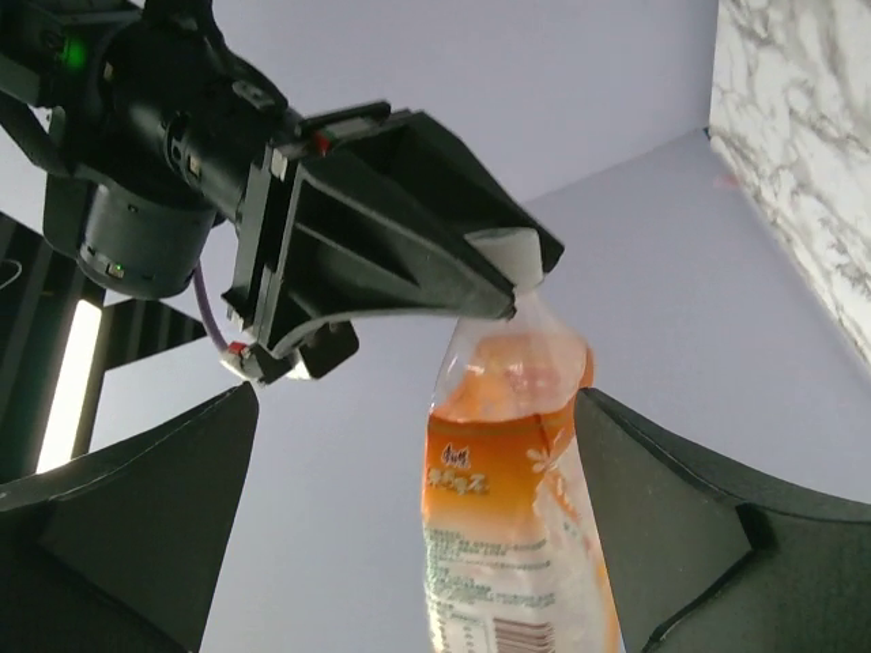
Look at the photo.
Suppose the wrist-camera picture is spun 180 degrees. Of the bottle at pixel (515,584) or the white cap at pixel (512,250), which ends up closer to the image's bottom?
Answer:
the white cap
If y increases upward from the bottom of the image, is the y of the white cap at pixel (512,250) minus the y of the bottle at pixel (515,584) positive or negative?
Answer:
positive
